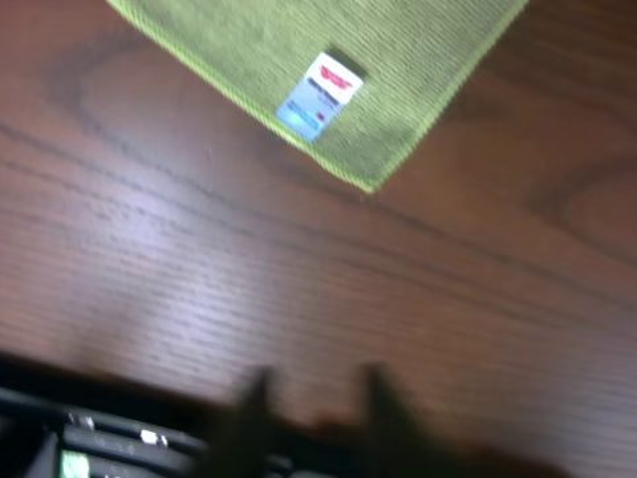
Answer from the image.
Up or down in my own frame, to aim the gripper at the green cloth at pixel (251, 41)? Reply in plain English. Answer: In the tool frame, pointing straight at the green cloth at pixel (251, 41) requires the gripper to move up.
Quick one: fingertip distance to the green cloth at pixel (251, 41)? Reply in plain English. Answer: The green cloth at pixel (251, 41) lies roughly 153 millimeters from the fingertips.
